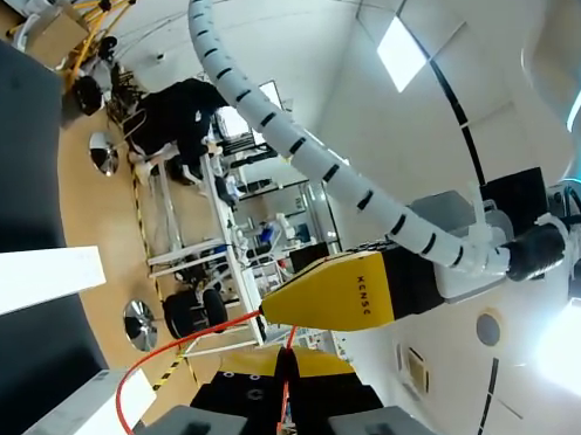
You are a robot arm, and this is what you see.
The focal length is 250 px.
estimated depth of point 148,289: 1.64 meters
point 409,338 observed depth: 3.28 meters
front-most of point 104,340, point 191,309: point 104,340
